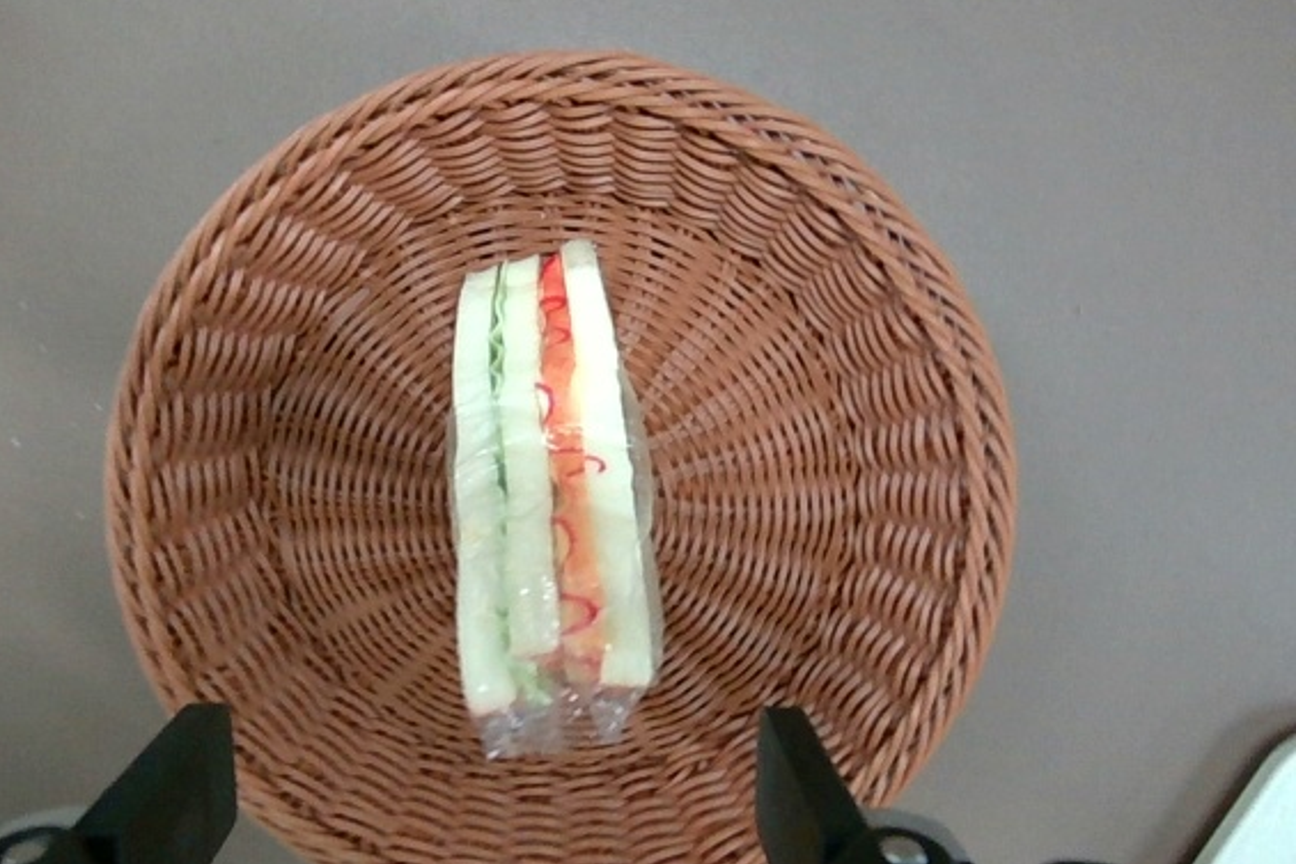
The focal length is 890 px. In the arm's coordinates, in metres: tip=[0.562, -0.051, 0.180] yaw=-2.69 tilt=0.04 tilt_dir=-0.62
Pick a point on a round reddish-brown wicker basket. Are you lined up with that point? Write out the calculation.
Round reddish-brown wicker basket: pixel (803, 342)
Spot straight below the gripper: (521, 622)
Offset right in the picture: about 0.095 m
Offset up in the picture: about 0.064 m
Picture right, in the arm's axes = (cos(yaw), sin(yaw)) = (cos(-2.69), sin(-2.69)) = (-0.900, -0.436)
Picture up, in the arm's axes = (-sin(yaw), cos(yaw)) = (0.436, -0.900)
Move = offset right * picture right + offset up * picture up = 0.095 * (-0.900, -0.436) + 0.064 * (0.436, -0.900) = (-0.058, -0.099) m
New position = tip + move = (0.562, -0.051) + (-0.058, -0.099) = (0.504, -0.150) m
Distance to move = sqrt((-0.058)^2 + (-0.099)^2) = 0.115 m
Lined up (within 0.02 m)? 0.115 >= 0.02, so no
